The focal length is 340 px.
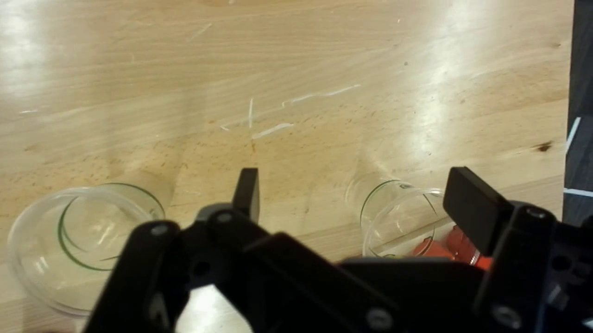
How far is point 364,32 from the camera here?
31.0 cm

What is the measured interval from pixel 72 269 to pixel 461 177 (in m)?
0.279

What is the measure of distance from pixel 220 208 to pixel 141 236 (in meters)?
0.027

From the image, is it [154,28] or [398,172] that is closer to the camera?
[154,28]

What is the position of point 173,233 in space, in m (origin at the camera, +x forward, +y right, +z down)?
(0.104, -0.039, 0.022)

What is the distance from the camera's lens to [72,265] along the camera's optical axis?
262 mm

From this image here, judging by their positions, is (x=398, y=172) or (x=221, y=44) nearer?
(x=221, y=44)

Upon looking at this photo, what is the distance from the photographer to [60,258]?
0.254m

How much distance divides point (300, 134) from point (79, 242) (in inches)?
8.42

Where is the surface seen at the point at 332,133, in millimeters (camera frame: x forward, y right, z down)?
(336, 33, -29)

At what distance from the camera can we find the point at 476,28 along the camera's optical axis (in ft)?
1.053

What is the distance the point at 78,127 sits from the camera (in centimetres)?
30.3

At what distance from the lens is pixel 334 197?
35.6 centimetres

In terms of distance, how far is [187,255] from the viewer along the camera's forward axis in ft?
0.342

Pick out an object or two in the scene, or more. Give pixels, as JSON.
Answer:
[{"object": "cup", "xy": [398, 214]}]

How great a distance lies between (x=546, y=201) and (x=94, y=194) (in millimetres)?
452

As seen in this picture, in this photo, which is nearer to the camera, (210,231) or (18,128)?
(210,231)

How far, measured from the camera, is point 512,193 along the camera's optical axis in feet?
1.249
